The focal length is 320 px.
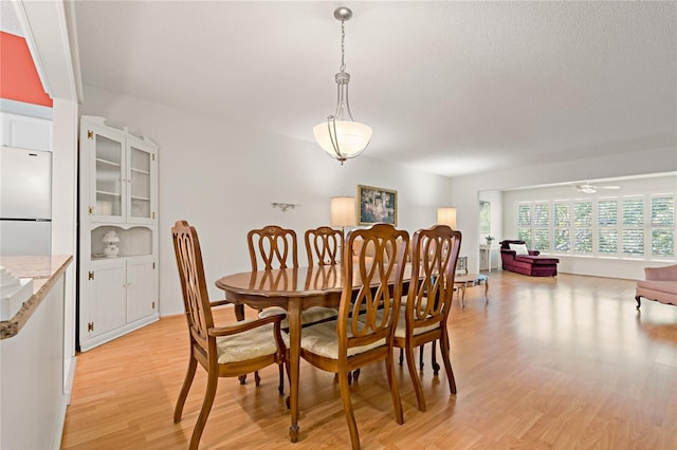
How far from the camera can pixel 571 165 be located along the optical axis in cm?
612

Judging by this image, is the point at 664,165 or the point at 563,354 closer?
the point at 563,354

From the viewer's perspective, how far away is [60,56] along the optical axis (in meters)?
2.07

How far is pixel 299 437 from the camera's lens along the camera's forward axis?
1.65 meters

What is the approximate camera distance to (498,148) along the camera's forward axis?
536cm

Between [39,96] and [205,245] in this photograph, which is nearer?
[39,96]

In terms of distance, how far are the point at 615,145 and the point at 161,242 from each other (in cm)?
670

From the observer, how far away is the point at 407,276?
2301 millimetres

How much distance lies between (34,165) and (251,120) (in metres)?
2.28

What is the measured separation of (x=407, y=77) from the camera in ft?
9.73

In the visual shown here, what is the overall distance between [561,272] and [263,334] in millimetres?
9078

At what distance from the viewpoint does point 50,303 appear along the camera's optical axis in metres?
1.40

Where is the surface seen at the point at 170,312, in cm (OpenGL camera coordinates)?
(-198, -103, -378)

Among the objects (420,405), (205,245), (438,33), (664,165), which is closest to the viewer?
(420,405)

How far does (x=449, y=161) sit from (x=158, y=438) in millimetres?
6152

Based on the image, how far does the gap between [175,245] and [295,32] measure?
1.71 metres

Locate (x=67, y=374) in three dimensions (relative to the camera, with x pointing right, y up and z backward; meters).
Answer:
(-1.91, -1.05, -2.26)

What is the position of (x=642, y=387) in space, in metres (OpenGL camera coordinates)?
(2.08, -1.11, -2.19)

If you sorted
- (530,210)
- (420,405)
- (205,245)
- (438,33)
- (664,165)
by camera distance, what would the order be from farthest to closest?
(530,210) > (664,165) > (205,245) > (438,33) > (420,405)

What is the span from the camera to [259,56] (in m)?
2.62

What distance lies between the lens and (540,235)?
892cm

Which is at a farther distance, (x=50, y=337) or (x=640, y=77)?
(x=640, y=77)

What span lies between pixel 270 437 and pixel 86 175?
272cm
